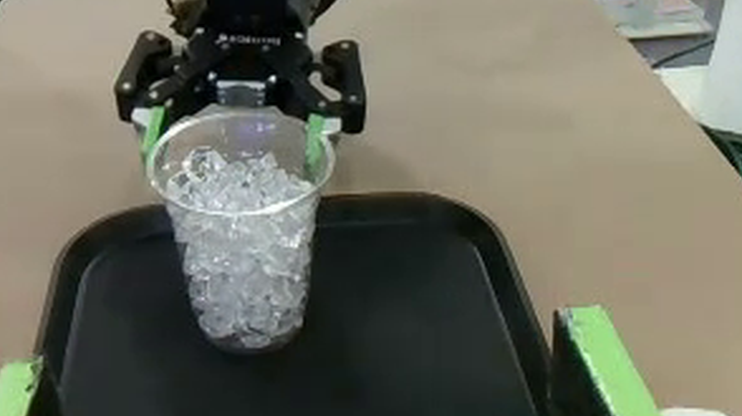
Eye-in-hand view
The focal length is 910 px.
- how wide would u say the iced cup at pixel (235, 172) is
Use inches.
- My estimate is 2.8 inches.
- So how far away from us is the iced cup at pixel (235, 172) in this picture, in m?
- Approximately 0.455 metres.
